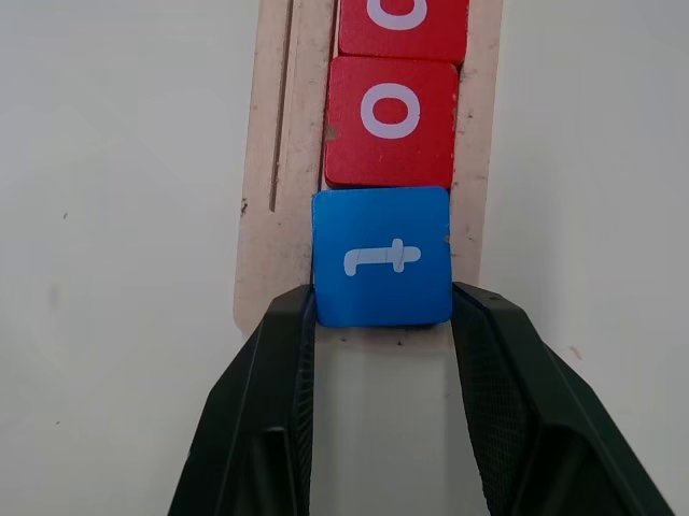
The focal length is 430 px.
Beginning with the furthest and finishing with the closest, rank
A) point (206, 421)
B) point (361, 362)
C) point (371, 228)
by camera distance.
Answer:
point (361, 362) > point (371, 228) > point (206, 421)

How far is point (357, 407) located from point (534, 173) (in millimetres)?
81

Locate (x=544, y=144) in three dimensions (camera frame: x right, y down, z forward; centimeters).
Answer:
(5.7, -3.1, 11.6)

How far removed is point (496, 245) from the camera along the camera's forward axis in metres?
0.116

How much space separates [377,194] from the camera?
9.5cm

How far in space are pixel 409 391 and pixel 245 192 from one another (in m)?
0.071

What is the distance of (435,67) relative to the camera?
0.106m

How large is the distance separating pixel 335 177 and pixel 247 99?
35mm

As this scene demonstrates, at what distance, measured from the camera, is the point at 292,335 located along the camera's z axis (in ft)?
0.241

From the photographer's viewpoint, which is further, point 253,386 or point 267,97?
point 267,97

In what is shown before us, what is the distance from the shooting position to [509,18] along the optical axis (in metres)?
0.114

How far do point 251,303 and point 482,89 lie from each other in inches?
3.39

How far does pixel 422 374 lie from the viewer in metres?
0.115

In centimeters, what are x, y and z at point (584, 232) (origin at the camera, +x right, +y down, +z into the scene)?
(7.0, -0.7, 11.9)

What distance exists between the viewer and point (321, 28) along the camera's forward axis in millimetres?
114

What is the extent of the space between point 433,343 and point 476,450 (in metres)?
0.036

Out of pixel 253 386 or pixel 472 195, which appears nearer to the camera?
pixel 253 386

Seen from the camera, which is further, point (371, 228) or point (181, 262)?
point (181, 262)

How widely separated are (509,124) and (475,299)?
57mm

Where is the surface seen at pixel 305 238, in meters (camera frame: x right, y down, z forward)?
(-0.009, -0.005, 0.115)

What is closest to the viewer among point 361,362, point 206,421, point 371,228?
point 206,421

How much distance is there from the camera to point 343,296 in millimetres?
95

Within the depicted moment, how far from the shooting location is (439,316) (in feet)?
0.307
